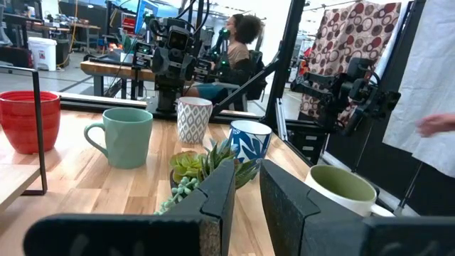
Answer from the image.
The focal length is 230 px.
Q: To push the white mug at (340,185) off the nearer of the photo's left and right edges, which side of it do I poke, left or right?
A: Left.
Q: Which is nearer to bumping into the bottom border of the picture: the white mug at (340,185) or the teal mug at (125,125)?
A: The white mug.
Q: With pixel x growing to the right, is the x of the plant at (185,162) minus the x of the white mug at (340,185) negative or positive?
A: Negative.
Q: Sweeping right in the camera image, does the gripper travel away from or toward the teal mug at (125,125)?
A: Away from.
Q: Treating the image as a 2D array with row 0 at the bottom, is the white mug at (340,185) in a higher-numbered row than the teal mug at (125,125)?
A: No.
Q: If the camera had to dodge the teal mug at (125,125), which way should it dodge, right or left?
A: Right.
